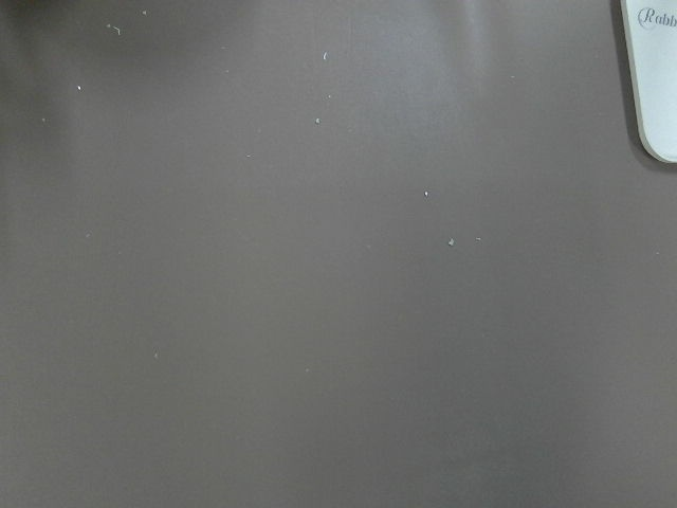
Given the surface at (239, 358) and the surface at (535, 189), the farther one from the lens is the surface at (535, 189).
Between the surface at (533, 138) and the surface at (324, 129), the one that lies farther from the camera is the surface at (533, 138).
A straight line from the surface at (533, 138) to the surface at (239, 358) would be 0.343 m long.
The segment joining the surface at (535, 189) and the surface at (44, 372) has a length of 0.434 m.
